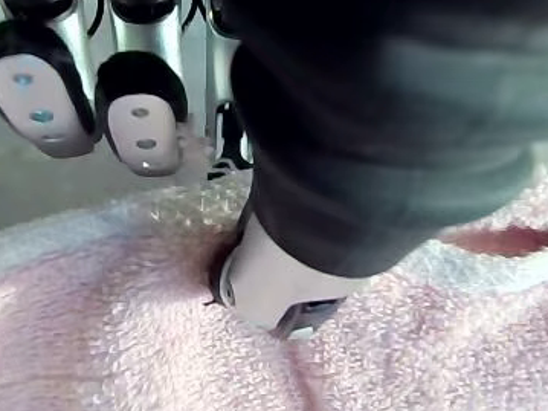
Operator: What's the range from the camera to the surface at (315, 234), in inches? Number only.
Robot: 3.2
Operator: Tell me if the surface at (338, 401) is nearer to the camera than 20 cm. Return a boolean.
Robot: True
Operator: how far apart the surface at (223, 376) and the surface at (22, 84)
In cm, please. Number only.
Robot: 8.2
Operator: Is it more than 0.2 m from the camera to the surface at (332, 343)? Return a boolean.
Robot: False
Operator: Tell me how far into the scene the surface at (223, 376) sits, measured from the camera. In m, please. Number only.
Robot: 0.113
